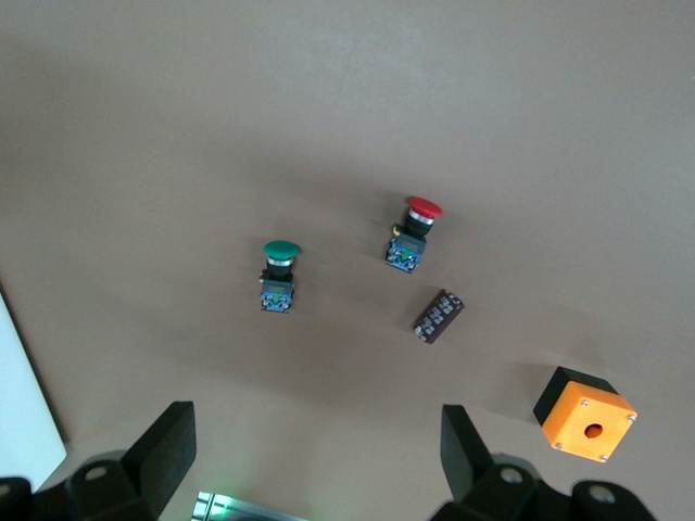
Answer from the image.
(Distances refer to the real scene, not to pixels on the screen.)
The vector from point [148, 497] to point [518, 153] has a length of 17.6 inches.
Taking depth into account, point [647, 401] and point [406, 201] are 16.5 inches apart.
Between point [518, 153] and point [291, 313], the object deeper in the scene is point [291, 313].
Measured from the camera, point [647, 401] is 21.5 inches away.
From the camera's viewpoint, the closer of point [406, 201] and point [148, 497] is point [148, 497].
